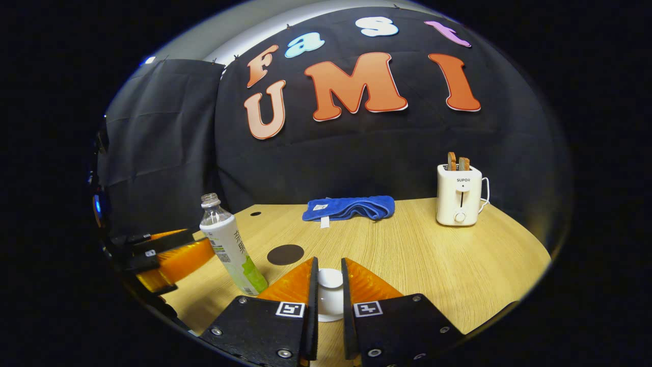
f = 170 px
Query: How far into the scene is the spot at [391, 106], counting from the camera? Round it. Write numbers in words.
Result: Forty-eight centimetres.
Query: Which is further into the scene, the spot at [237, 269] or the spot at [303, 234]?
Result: The spot at [303, 234].
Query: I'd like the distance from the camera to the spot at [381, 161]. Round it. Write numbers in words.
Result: Fifty-seven centimetres.
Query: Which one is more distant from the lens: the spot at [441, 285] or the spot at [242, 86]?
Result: The spot at [242, 86].
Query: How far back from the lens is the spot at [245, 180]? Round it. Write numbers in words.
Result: Eighty-eight centimetres.
